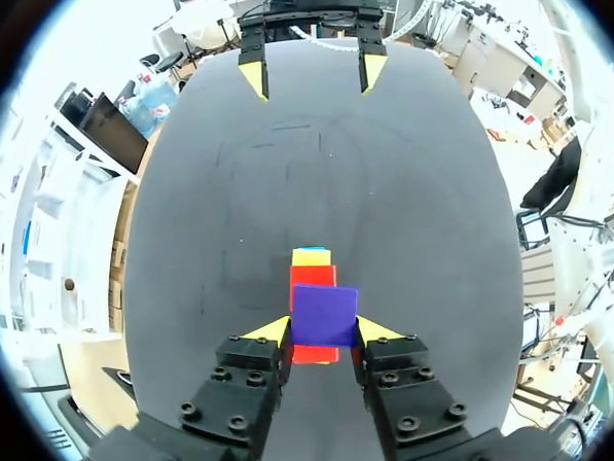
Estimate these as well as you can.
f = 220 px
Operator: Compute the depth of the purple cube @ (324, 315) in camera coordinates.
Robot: I'd estimate 9.1 cm.
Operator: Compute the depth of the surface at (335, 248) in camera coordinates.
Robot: I'd estimate 26.2 cm.
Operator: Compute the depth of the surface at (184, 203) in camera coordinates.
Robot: I'd estimate 29.9 cm.
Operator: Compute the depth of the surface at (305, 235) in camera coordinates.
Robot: I'd estimate 27.0 cm.
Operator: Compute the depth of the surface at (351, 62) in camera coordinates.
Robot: I'd estimate 37.0 cm.
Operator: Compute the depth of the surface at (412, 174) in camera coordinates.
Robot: I'd estimate 28.2 cm.
